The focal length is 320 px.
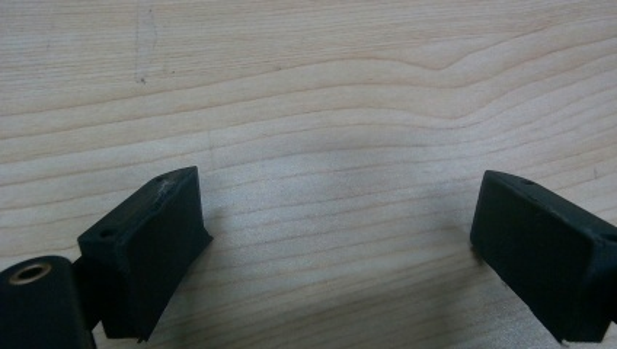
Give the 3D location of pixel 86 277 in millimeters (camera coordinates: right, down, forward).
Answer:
(-43, 20, 61)

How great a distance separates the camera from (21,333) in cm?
4.8

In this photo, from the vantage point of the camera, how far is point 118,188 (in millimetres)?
106

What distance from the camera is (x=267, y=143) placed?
11.4 centimetres

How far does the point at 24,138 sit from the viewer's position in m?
0.114

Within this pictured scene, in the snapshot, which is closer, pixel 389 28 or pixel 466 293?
pixel 466 293

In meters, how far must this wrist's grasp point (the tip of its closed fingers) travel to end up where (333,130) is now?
0.024

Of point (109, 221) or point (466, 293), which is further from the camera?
point (466, 293)

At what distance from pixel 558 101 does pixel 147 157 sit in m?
0.158

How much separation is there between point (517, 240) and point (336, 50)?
0.330ft

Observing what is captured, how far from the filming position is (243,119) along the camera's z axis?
0.118 m

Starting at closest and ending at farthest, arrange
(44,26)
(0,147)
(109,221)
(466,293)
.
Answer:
1. (109,221)
2. (466,293)
3. (0,147)
4. (44,26)

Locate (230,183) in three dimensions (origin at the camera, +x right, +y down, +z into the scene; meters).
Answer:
(-0.026, 0.003, 0.107)

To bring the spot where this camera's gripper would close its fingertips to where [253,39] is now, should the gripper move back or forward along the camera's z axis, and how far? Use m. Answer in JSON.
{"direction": "forward", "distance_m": 0.024}

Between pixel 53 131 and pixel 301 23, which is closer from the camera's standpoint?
pixel 53 131

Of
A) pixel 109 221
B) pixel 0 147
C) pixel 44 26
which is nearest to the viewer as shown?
pixel 109 221

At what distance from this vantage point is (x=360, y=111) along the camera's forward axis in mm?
121

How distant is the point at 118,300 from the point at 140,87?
0.301 feet

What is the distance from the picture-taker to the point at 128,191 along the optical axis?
10.5 centimetres

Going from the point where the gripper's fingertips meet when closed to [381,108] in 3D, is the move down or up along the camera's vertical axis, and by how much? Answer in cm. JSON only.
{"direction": "up", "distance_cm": 3.3}

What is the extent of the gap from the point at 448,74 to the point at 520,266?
0.087 meters

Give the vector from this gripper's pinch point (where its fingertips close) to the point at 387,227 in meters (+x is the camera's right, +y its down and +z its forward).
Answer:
(0.016, 0.009, -0.013)

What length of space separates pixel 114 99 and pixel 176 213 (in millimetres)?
75

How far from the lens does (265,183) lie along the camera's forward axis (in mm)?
107

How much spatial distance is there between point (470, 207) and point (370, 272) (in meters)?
0.041

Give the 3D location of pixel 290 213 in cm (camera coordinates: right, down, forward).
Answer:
(-0.6, 1.2, 10.3)

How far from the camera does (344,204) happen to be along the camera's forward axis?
0.104 metres
